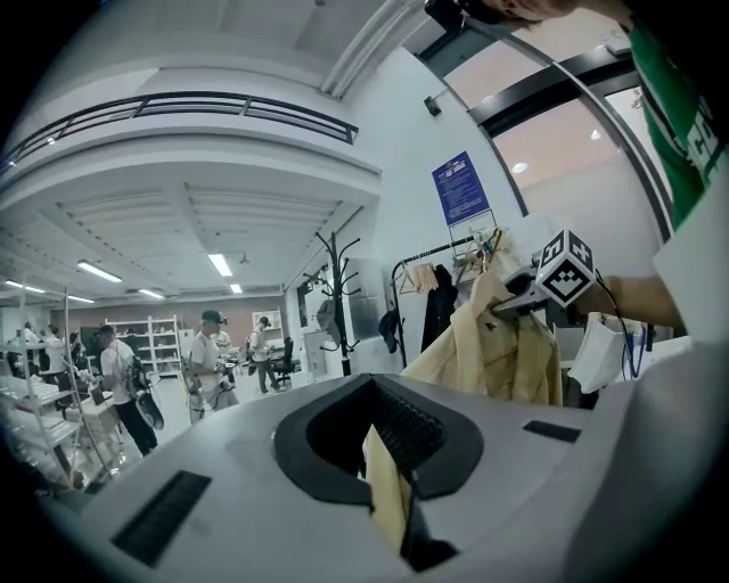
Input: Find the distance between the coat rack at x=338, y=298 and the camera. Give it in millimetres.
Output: 977 mm
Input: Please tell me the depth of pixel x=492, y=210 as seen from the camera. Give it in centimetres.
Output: 79.4 cm
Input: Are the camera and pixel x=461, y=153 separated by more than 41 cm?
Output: Yes
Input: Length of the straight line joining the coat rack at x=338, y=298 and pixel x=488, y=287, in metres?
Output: 0.803 m
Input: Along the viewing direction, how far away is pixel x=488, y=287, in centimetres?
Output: 26.7 cm
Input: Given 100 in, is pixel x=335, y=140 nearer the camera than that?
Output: Yes
